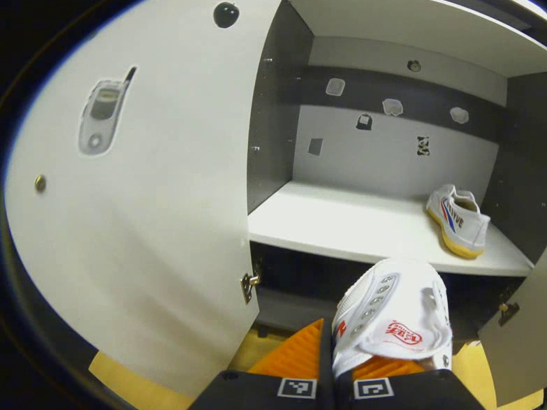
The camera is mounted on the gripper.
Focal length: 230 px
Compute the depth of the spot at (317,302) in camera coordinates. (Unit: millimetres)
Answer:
393 mm
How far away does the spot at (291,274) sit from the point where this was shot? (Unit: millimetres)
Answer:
481 mm
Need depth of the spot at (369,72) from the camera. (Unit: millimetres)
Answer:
383 mm
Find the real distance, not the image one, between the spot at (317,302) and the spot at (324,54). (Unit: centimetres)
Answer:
61.7 cm
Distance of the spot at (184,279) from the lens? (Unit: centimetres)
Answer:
19.6 cm
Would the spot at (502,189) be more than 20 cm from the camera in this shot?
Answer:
yes
